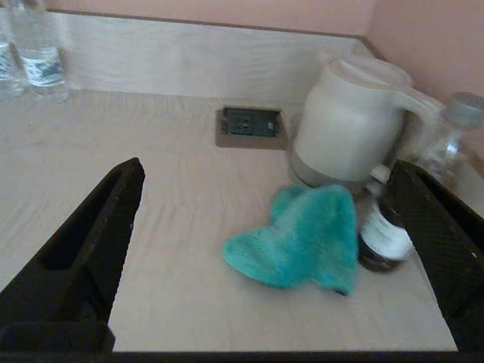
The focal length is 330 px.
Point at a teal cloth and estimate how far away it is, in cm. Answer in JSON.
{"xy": [289, 252], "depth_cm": 36.9}
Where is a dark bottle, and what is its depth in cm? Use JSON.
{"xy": [385, 246], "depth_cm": 37.5}
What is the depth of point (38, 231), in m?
0.418
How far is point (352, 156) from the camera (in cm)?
44.1
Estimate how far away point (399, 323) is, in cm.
37.0
